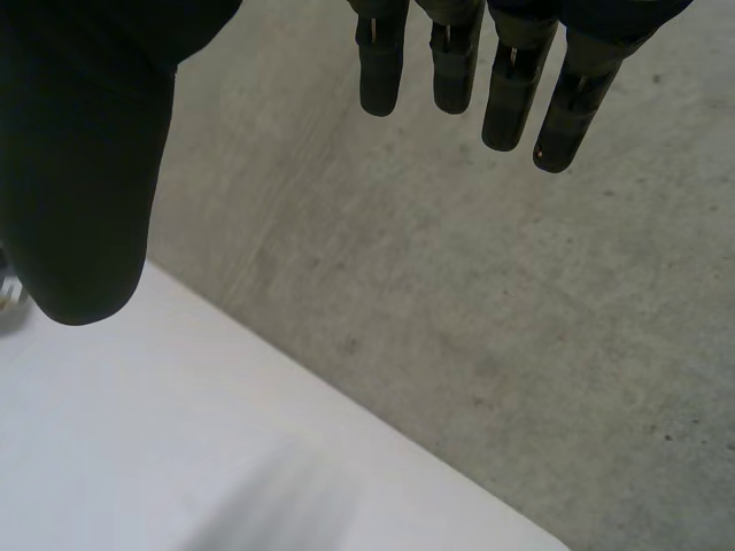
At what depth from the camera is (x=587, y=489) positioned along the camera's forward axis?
63.5 centimetres

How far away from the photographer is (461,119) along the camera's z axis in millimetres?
624

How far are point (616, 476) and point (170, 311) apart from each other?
664mm

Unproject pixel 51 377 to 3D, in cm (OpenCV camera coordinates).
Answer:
(-28.1, 9.5, 40.3)

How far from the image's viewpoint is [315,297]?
695 millimetres

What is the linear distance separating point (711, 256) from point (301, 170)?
565 mm

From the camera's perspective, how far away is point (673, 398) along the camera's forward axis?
601 mm

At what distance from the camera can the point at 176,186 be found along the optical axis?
728mm

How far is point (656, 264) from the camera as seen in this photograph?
58.8 centimetres

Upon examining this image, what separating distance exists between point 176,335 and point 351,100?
16.02 inches

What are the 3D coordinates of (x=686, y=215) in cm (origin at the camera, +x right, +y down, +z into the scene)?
(41.4, -7.2, 57.4)

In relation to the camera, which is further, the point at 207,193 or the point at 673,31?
the point at 207,193

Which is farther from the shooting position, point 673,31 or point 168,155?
point 168,155

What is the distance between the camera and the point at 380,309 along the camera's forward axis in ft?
2.213

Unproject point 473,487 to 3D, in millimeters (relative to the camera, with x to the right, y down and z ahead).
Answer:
(158, 310, 646)

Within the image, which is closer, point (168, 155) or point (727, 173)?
point (727, 173)

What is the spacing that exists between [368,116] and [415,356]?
14.05 inches

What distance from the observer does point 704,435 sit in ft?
1.960

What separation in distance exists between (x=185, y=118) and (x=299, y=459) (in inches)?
21.38

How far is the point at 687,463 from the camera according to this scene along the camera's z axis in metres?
0.605

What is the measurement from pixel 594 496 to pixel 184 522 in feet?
1.840
